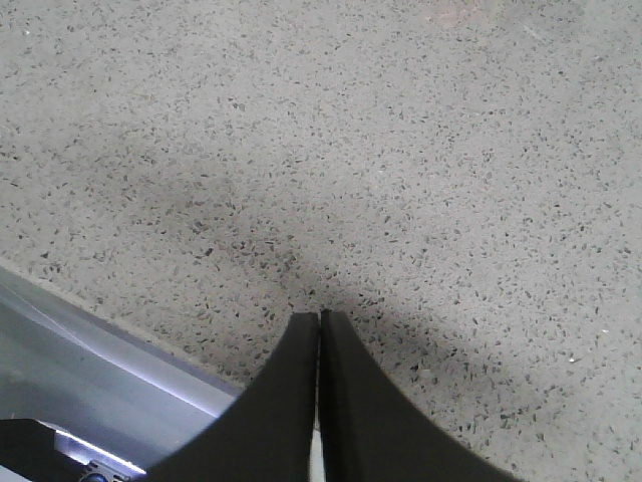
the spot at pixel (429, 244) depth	22.0 centimeters
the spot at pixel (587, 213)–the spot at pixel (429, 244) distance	8.1 centimeters
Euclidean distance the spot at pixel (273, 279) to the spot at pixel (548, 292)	11.9 centimeters
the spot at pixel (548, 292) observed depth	21.6 centimeters
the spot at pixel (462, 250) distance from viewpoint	22.1 centimeters
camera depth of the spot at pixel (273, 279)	20.6 centimeters
